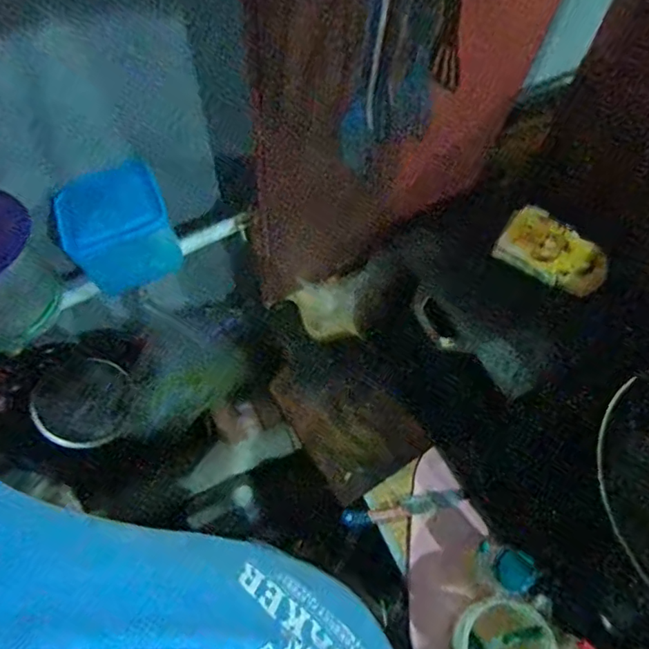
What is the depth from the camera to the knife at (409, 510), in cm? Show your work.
Opposite edges: (341, 521), (462, 494)
Actual size across the view ≈ 18.9 cm
Size in pixels = √((462 - 341)² + (521 - 494)²) = 124 px
Focal length ≈ 520 px
Distance = focal length × actual size / size in pixels = 520 × 18.9 / 124 = 79.3 cm
